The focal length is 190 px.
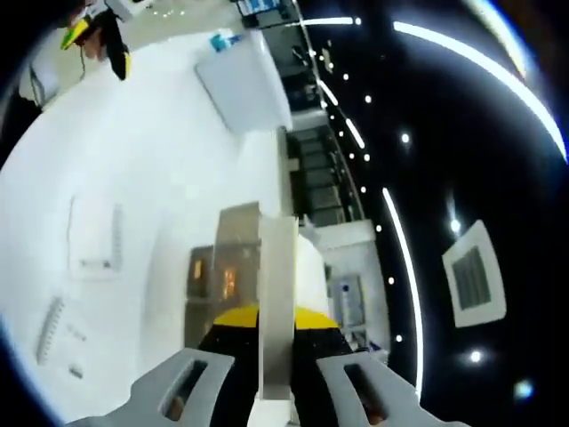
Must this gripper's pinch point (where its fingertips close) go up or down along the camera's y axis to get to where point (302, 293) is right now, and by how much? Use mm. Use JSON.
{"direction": "down", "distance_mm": 60}

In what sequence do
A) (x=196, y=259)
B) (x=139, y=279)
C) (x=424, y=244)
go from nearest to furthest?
(x=139, y=279) → (x=196, y=259) → (x=424, y=244)

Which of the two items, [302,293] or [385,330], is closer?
[302,293]

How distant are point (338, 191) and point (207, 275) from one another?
5.78 metres

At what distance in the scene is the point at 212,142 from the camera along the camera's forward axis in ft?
1.76

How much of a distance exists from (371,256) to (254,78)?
5399 mm

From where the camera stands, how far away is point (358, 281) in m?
4.71

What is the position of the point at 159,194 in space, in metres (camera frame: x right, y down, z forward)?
(-0.233, -0.051, 0.309)

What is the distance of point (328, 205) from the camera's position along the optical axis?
5.69 meters

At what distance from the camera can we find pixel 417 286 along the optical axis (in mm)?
2621

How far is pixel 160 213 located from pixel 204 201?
0.530 feet

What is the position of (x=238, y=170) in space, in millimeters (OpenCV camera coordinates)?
(-164, -200, 721)

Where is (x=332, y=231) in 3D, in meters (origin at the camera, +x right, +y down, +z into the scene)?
(1.543, 0.325, 5.334)

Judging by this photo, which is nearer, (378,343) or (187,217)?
(187,217)

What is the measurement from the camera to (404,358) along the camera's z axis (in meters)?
2.82

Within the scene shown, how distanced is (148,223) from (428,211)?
10.940ft

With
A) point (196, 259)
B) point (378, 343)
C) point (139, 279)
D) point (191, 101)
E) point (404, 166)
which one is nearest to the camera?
point (139, 279)

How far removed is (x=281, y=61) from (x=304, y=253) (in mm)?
7801

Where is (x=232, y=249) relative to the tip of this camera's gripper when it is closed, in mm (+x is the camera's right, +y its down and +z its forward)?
(-68, -21, 91)

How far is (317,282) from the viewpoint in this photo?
363 mm

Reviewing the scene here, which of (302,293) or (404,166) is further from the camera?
(404,166)

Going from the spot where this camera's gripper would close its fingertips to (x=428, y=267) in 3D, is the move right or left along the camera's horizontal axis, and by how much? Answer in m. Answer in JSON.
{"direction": "right", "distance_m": 2.508}

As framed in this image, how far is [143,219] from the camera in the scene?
264 millimetres

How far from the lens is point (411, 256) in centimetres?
288.1

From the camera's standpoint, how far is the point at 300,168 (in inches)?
239.30

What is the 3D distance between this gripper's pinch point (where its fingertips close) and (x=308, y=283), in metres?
0.20

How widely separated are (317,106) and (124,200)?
6.79 m
